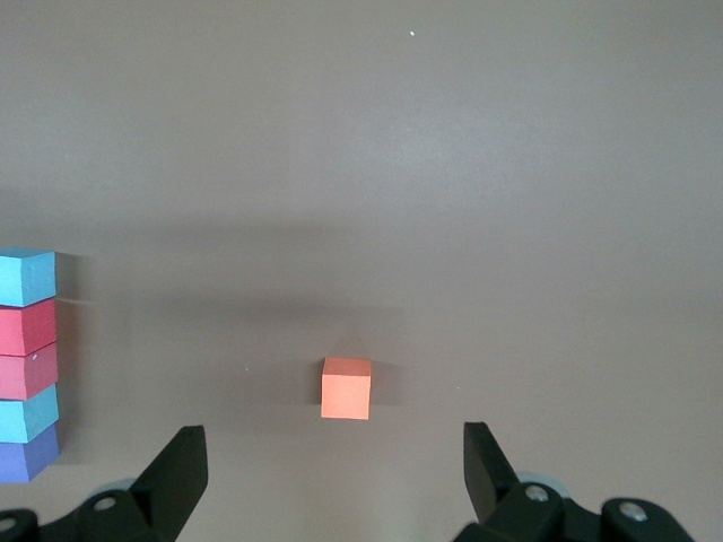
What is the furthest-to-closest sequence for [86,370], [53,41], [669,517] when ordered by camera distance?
[86,370] → [53,41] → [669,517]

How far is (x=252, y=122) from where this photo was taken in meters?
0.55

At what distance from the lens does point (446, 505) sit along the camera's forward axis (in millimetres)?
657

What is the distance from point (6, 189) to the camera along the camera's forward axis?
0.56 meters

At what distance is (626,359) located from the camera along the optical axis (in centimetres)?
61.1

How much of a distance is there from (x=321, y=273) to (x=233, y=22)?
327mm

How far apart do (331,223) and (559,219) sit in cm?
30.0

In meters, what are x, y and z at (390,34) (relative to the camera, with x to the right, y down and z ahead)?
(0.032, -0.290, 0.528)

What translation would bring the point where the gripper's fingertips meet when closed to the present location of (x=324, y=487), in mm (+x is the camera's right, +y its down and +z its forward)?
(-48, 261, 486)

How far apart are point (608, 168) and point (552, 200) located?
80 mm

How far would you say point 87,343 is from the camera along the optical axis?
1.978 ft

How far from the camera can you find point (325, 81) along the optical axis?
1.765 ft

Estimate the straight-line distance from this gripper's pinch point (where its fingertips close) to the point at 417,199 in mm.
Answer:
439

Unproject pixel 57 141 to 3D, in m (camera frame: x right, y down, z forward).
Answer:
(-0.390, -0.167, 0.549)

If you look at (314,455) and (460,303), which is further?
(314,455)

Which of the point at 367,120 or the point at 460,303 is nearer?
the point at 367,120

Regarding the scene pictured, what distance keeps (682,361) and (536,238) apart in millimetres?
284

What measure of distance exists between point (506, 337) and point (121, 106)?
0.59 m

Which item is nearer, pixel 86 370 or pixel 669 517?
pixel 669 517

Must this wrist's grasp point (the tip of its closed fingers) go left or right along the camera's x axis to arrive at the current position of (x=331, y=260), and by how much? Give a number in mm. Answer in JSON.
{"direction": "left", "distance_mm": 33}

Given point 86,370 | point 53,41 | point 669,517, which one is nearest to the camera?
point 669,517

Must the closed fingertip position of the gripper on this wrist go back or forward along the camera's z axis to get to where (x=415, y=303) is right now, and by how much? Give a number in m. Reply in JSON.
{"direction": "forward", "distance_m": 0.431}

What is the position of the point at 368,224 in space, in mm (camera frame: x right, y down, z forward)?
(6, -64, 573)

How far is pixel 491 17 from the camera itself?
52.5 centimetres

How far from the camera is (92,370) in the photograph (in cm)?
61.1

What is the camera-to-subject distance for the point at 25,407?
0.56 meters

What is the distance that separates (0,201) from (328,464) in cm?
56.9
